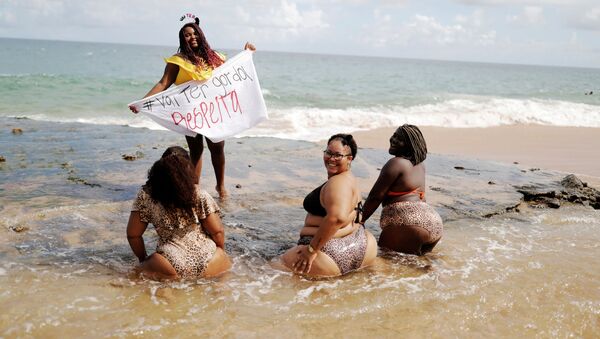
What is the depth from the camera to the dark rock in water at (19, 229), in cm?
518.8
